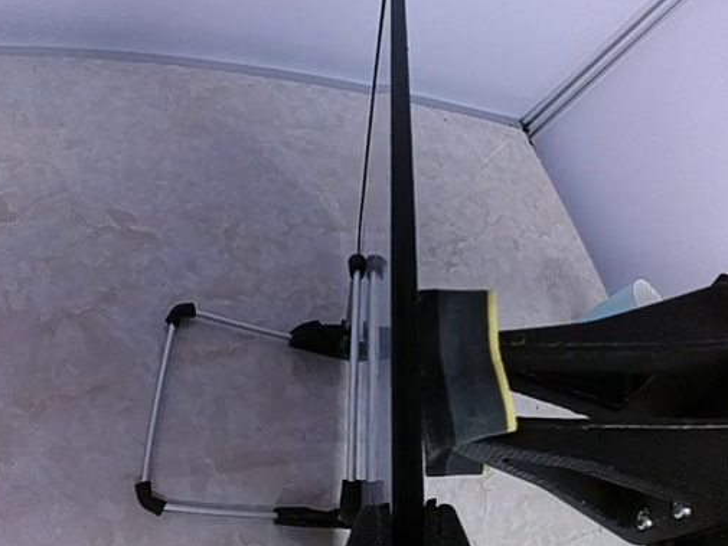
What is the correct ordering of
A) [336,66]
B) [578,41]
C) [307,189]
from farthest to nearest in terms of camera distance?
[578,41] > [336,66] > [307,189]

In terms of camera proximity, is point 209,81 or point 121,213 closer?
point 121,213

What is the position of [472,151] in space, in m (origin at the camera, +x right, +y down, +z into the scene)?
(0.156, -0.176, 0.714)

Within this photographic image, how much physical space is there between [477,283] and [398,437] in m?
0.500

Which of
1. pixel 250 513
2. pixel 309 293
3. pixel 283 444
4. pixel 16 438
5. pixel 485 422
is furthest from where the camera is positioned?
pixel 309 293

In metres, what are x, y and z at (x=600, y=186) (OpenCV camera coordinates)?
(0.408, -0.151, 0.808)

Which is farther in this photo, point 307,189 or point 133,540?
point 307,189

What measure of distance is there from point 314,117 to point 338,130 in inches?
1.23

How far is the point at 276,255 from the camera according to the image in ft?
1.492

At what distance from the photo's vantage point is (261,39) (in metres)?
0.555

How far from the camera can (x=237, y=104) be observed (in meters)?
0.521

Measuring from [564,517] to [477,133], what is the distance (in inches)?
21.84

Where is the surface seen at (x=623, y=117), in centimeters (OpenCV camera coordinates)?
(43.6, -26.6, 75.8)

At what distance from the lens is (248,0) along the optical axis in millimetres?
500

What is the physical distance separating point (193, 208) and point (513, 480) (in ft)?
1.303

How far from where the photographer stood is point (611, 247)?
0.794 m

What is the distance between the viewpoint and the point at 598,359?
0.402 ft

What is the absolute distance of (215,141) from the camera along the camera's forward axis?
0.481 m

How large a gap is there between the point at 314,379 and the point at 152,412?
137mm

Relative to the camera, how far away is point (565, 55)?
2.437 ft

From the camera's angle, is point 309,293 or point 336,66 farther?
point 336,66

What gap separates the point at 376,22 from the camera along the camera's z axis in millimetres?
581

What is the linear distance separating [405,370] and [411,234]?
0.110 ft
